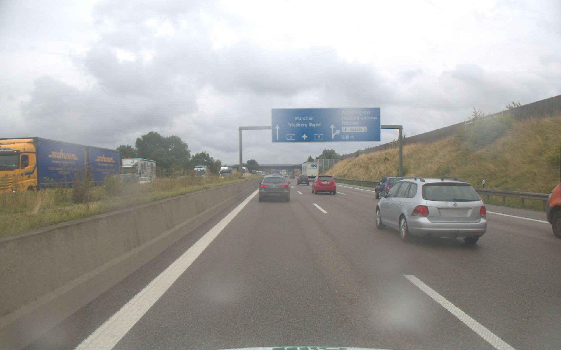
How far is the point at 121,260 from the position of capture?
22.2 ft

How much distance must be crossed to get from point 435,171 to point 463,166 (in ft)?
22.6

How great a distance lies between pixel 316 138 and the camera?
61041 mm

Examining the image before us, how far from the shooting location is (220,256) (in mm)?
8683

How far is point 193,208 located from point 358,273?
6646 mm

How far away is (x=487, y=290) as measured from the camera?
21.0 ft

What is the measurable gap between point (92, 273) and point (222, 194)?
14.5 metres

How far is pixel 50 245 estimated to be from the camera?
485 cm

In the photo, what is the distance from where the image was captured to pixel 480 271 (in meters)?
7.67

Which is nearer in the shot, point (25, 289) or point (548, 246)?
point (25, 289)

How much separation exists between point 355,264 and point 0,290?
5600mm

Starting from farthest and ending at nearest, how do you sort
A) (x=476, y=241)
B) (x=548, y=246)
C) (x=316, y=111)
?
1. (x=316, y=111)
2. (x=548, y=246)
3. (x=476, y=241)

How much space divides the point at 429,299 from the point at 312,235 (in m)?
6.05

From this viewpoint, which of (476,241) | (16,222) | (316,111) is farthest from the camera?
(316,111)

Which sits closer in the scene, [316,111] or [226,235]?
[226,235]

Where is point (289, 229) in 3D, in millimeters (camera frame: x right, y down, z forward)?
(110, 1543, 13273)

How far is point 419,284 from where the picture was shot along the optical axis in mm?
6632

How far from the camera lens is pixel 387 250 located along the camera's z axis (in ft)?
31.7

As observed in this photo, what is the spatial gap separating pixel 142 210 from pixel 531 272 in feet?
21.7

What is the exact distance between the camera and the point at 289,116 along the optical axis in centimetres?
6104

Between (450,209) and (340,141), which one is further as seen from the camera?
(340,141)

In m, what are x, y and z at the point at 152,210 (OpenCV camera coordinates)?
(-2.50, 0.69, 8.89)

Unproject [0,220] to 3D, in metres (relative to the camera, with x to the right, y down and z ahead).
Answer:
(-3.80, 0.62, 6.30)
